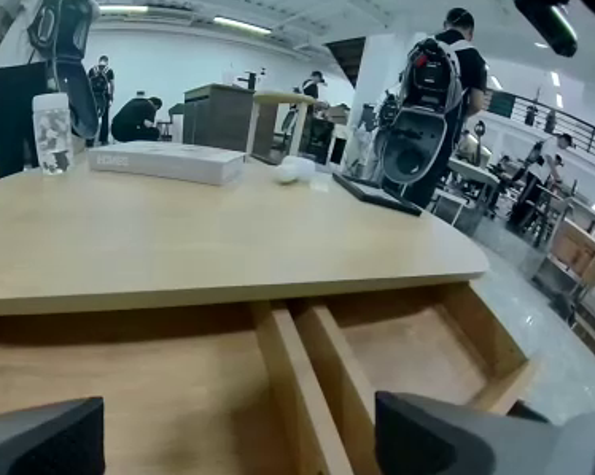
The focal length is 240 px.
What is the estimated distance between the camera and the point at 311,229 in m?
0.287

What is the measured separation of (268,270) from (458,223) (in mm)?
3681

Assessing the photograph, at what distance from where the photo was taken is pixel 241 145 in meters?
1.527

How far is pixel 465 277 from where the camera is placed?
12.43 inches

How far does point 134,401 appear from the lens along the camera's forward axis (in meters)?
0.141

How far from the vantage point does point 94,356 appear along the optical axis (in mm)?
157

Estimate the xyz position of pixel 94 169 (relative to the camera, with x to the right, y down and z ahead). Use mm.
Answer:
(-361, -145, 349)

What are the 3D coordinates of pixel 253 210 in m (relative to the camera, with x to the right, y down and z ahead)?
(-0.054, -0.035, 0.300)

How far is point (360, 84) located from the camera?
4.390 m

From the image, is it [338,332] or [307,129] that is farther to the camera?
[307,129]

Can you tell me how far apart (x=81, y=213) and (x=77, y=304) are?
149 mm

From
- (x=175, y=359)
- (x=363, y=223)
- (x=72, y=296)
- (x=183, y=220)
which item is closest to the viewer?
(x=72, y=296)

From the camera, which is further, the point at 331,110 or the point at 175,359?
the point at 331,110

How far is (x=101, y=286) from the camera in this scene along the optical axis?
118 mm

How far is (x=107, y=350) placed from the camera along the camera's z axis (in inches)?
6.60

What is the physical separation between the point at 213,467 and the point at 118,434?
83 millimetres

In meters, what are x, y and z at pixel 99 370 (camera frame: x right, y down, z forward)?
(-0.176, 0.117, 0.148)

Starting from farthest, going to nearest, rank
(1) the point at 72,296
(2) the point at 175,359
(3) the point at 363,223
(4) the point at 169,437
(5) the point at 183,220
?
(3) the point at 363,223 > (5) the point at 183,220 > (2) the point at 175,359 > (4) the point at 169,437 > (1) the point at 72,296

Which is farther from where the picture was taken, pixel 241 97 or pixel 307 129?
pixel 307 129

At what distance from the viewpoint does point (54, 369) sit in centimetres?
12.8

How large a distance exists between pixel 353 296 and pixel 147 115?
3.393 meters

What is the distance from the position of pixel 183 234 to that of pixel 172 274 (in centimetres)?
6.5

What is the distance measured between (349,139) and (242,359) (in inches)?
163.33
